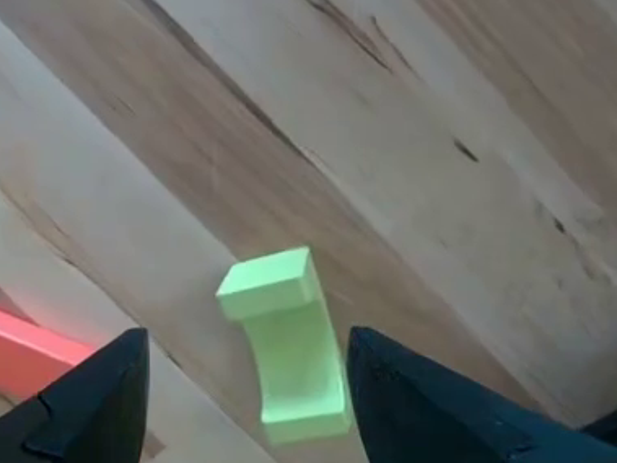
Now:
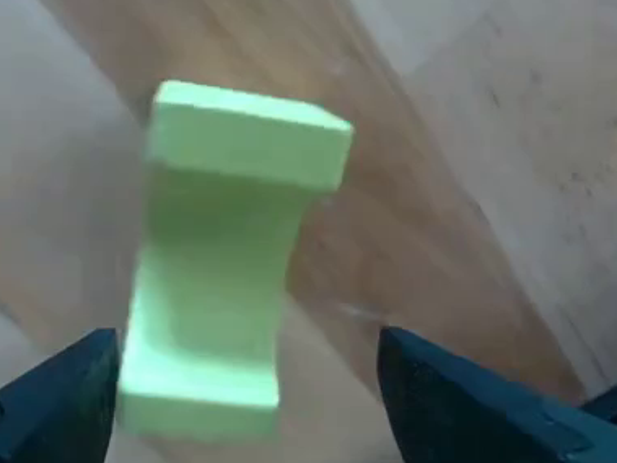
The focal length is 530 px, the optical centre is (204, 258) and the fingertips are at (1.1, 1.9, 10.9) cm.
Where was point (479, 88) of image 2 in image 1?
[433, 239]
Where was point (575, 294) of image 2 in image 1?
[534, 360]
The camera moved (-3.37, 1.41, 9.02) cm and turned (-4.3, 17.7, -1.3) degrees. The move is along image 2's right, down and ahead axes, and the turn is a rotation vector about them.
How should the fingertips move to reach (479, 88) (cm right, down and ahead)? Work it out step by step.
Same point in image 1: (433, 239)
Lens distortion: small
Without the rotation = (433, 239) rotated by (4.3, -17.7, 1.3) degrees = (258, 205)
Parallax in x = 258 − 479 = -221 px
Pixels from centre = 258 − 204 = 54 px
Depth = (focal length × move right − pixels from centre × move ahead) ÷ parallax = (530 × (-3.37) − 54 × 9.02) ÷ (-221) = (-1786.1 − 487.08) ÷ (-221) = -2273.18 ÷ (-221) = 10.3 cm
Right of the camera = (x − centre x) × depth ÷ focal length = (479 − 204) × 10.3 ÷ 530 = 5.3 cm
Down from the camera = (y − centre y) × depth ÷ focal length = (88 − 258) × 10.3 ÷ 530 = -3.3 cm
Offset = (right, down, depth) − fingertips = (5.3, -3.3, 10.3) − (1.1, 1.9, 10.9) = (4.2, -5.2, -0.6) cm
Is that point where the fingertips would close? no
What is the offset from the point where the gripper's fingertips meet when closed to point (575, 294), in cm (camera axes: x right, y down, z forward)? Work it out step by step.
Same point in image 1: (534, 360)
Lens distortion: small
Without the rotation = (534, 360) rotated by (4.3, -17.7, 1.3) degrees = (334, 314)
Parallax in x = 334 − 575 = -241 px
Pixels from centre = 334 − 204 = 130 px
Depth = (focal length × move right − pixels from centre × move ahead) ÷ parallax = (530 × (-3.37) − 130 × 9.02) ÷ (-241) = (-1786.1 − 1172.6) ÷ (-241) = -2958.7 ÷ (-241) = 12.3 cm
Right of the camera = (x − centre x) × depth ÷ focal length = (575 − 204) × 12.3 ÷ 530 = 8.6 cm
Down from the camera = (y − centre y) × depth ÷ focal length = (294 − 258) × 12.3 ÷ 530 = 0.8 cm
Offset = (right, down, depth) − fingertips = (8.6, 0.8, 12.3) − (1.1, 1.9, 10.9) = (7.5, -1.1, 1.4) cm
Is that point where the fingertips would close? no
